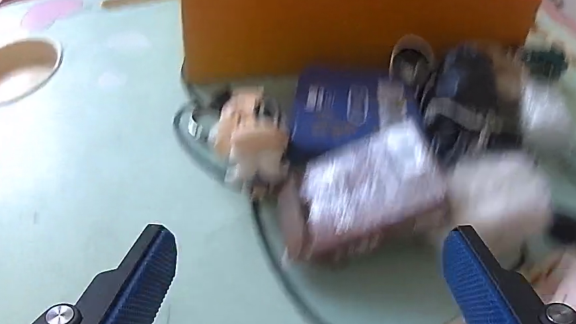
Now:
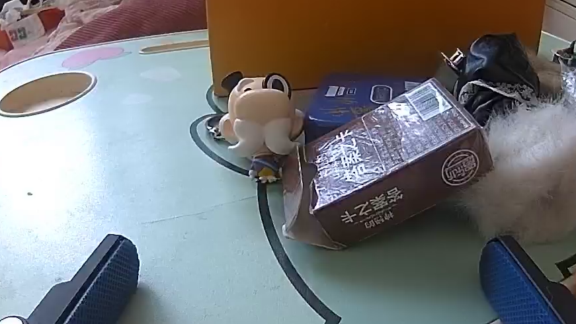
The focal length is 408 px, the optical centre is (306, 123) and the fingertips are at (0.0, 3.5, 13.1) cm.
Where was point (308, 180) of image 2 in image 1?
[304, 219]
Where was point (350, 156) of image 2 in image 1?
[340, 198]
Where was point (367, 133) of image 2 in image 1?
[353, 176]
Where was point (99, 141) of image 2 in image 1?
[83, 144]
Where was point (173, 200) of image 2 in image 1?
[174, 215]
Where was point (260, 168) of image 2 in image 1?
[253, 188]
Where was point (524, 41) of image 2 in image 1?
[492, 40]
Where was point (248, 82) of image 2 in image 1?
[238, 105]
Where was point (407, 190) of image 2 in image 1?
[386, 233]
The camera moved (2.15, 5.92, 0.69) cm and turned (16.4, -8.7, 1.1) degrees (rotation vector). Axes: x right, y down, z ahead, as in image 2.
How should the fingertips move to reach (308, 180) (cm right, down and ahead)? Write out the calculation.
Match in image 1: (304, 219)
Lens distortion: small
Without the rotation = (304, 219) rotated by (-16.4, 8.7, -1.1) degrees = (374, 357)
Shift in y = 357 - 180 = 177 px
Pixels from centre = 357 - 123 = 234 px
Depth = (focal length * move down - pixels from centre * move ahead) / shift = (408 * 5.92 - 234 * 0.69) / 177 = (2415.36 - 161.46) / 177 = 2253.9 / 177 = 12.7 cm
Right of the camera = (x - centre x) * depth / focal length = (308 - 306) * 12.7 / 408 = 0.1 cm
Down from the camera = (y - centre y) * depth / focal length = (180 - 123) * 12.7 / 408 = 1.8 cm
From the fingertips = (right, down, depth) - fingertips = (0.1, 1.8, 12.7) - (0.0, 3.5, 13.1) = (0.1, -1.7, -0.4) cm
If I closed now, would that point be between the fingertips? maybe
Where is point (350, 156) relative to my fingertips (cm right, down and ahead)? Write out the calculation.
Match in image 1: (340, 198)
Lens distortion: small
Without the rotation = (340, 198) rotated by (-16.4, 8.7, -1.1) degrees = (414, 332)
Shift in y = 332 - 156 = 176 px
Pixels from centre = 332 - 123 = 209 px
Depth = (focal length * move down - pixels from centre * move ahead) / shift = (408 * 5.92 - 209 * 0.69) / 176 = (2415.36 - 144.21) / 176 = 2271.15 / 176 = 12.9 cm
Right of the camera = (x - centre x) * depth / focal length = (350 - 306) * 12.9 / 408 = 1.4 cm
Down from the camera = (y - centre y) * depth / focal length = (156 - 123) * 12.9 / 408 = 1.0 cm
From the fingertips = (right, down, depth) - fingertips = (1.4, 1.0, 12.9) - (0.0, 3.5, 13.1) = (1.4, -2.5, -0.2) cm
If I closed now, would that point be between the fingertips? no
